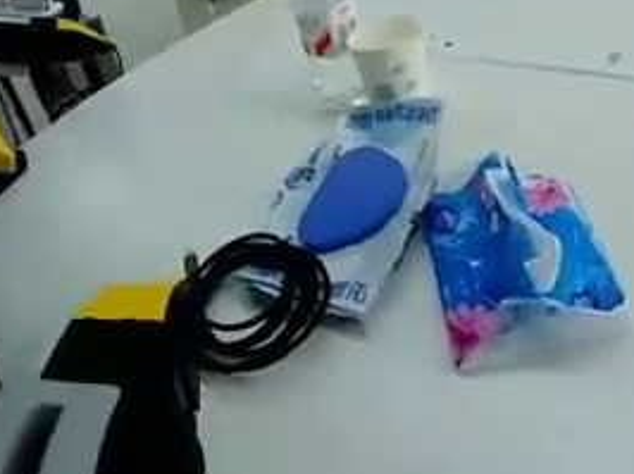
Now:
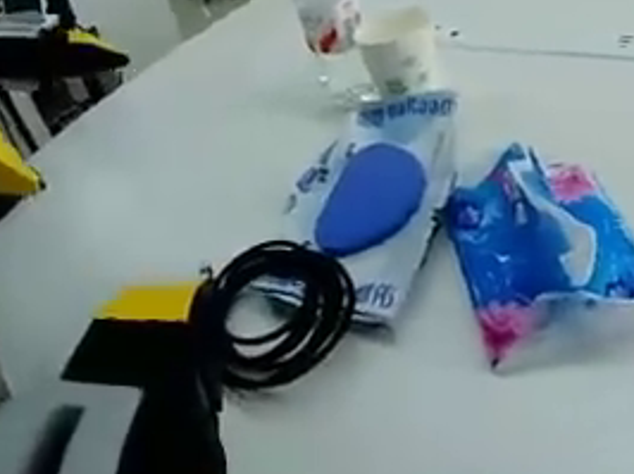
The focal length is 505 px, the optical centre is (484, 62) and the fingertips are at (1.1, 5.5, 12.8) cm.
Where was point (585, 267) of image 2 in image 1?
[549, 275]
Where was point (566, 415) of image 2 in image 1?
[524, 417]
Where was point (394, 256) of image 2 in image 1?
[371, 255]
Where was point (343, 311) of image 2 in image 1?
[318, 304]
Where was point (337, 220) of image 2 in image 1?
[319, 218]
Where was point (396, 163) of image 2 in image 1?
[381, 166]
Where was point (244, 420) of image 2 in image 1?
[219, 404]
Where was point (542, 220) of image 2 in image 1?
[513, 228]
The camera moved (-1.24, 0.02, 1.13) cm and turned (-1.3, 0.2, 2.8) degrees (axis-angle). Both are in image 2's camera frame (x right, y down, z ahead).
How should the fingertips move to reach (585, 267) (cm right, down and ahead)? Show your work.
In image 1: (549, 275)
Lens distortion: too large to triangulate
Estimated depth ≈ 23.3 cm
Right of the camera ≈ 5.0 cm
Down from the camera ≈ 10.3 cm
Offset = (right, down, depth) - fingertips = (5.0, 10.3, 23.3) - (1.1, 5.5, 12.8) = (3.9, 4.8, 10.5) cm
If I closed now, would that point be between the fingertips? no
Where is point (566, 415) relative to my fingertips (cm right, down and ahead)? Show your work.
In image 1: (524, 417)
Lens distortion: too large to triangulate
Estimated depth ≈ 20.5 cm
Right of the camera ≈ 4.1 cm
Down from the camera ≈ 17.8 cm
Offset = (right, down, depth) - fingertips = (4.1, 17.8, 20.5) - (1.1, 5.5, 12.8) = (3.0, 12.3, 7.7) cm
If I closed now, would that point be between the fingertips? no
